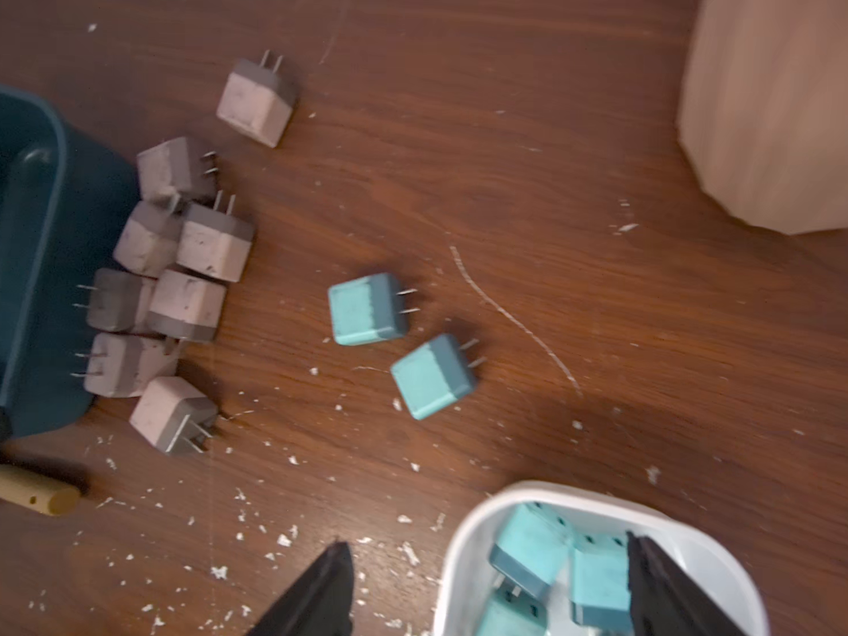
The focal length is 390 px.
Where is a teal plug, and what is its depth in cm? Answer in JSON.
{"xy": [366, 302], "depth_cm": 26.2}
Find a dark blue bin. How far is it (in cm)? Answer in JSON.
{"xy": [22, 194], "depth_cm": 35.7}
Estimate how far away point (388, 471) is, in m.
0.285
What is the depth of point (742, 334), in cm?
24.8
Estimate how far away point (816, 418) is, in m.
0.239
